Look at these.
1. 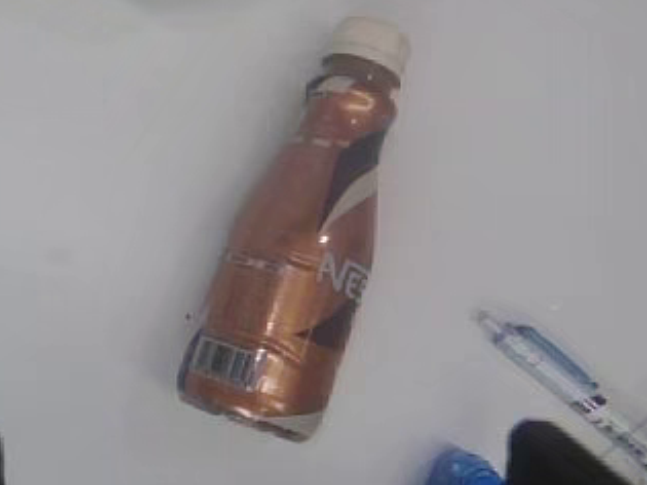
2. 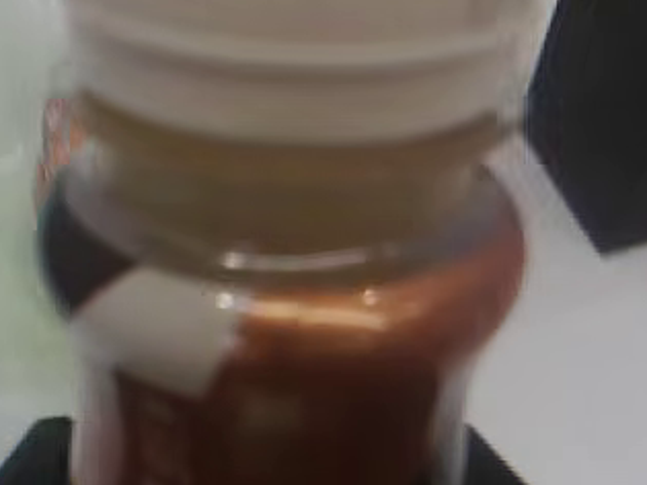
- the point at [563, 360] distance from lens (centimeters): 36.9
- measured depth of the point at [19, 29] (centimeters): 38.7
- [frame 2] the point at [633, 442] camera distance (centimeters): 34.9
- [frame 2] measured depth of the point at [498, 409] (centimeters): 35.3
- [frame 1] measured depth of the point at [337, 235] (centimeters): 37.2
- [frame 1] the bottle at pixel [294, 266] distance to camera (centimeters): 36.6
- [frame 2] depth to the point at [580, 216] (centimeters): 39.8
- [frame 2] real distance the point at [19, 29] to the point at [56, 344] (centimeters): 12.7
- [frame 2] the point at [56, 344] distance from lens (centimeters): 35.1
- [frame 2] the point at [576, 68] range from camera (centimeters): 37.8
